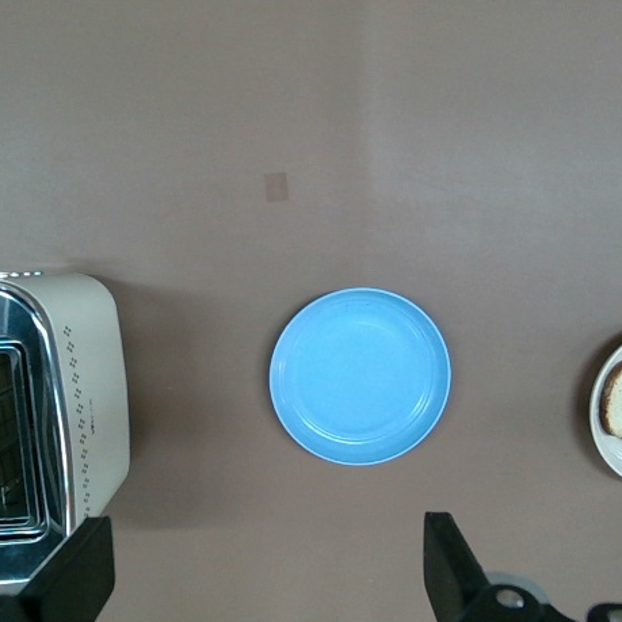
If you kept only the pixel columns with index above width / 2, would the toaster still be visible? no
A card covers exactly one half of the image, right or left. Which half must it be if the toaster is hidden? left
